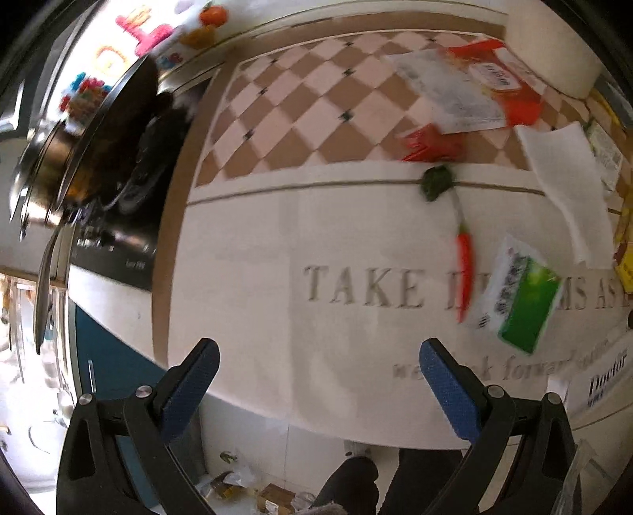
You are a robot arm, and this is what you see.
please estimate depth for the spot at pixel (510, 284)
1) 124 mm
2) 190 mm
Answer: 1
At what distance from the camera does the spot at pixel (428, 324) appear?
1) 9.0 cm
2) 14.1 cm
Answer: 2
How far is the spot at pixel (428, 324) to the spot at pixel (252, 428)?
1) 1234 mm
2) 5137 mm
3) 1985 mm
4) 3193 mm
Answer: 1
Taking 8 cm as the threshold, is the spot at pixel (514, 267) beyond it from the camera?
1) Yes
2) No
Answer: 1
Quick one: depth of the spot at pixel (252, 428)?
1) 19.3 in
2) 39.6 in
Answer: 2
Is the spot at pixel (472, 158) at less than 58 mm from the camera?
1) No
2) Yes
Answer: 1
